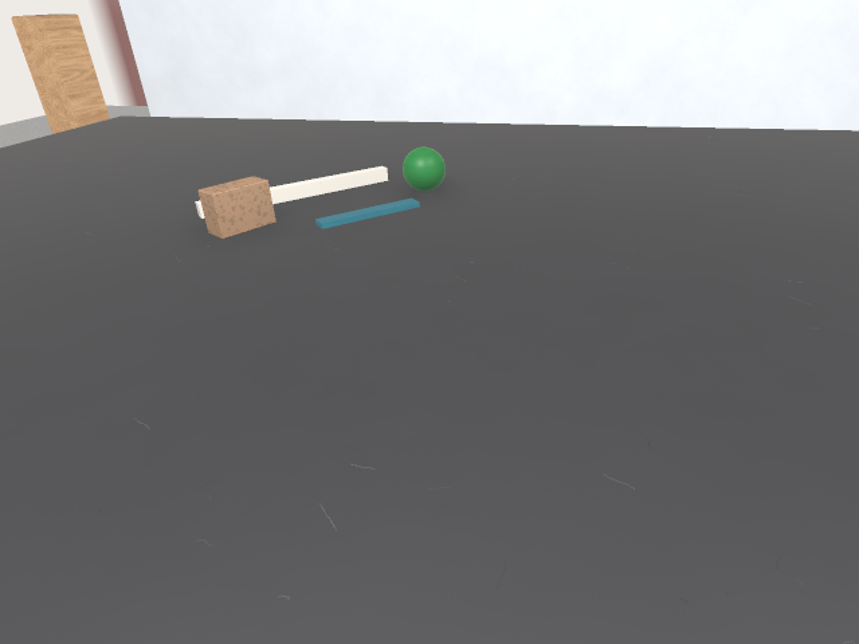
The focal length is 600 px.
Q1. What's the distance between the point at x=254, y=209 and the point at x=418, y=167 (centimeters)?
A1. 15.8

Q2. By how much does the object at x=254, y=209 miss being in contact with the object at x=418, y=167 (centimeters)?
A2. 13.2

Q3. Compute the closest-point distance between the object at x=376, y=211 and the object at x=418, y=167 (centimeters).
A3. 2.3

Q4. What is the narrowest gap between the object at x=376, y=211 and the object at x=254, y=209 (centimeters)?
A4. 3.8

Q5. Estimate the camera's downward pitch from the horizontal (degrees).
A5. 29

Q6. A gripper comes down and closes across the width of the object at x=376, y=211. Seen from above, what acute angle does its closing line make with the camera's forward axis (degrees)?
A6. 31

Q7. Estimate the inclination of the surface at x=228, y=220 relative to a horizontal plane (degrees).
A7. 90

